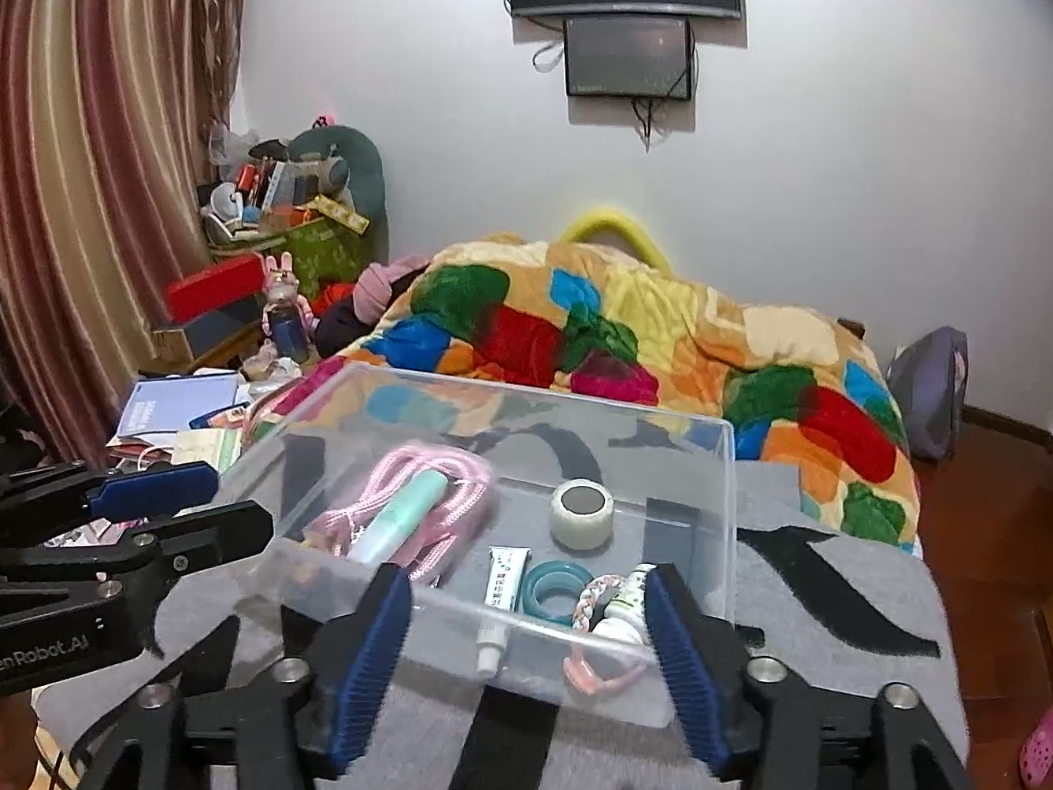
If the pink clip is ranked as less distant from the camera than the white tape roll, is that ranking wrong or correct? -> correct
If x runs from the photo's left edge rightward, is the mint tube's x minus the white pill bottle at pixel [624, 614]'s x negative? -> yes
After a quarter turn clockwise of the image, which of the pink clip or the mint tube lies closer to the left edge? -> the pink clip
Seen from the camera, does reaching the white tape roll from its right put the hand between the mint tube and the white tape roll? -> no
Leaving out the nearer of the pink clip and the white tape roll to the camera, is the white tape roll the one left? -> yes
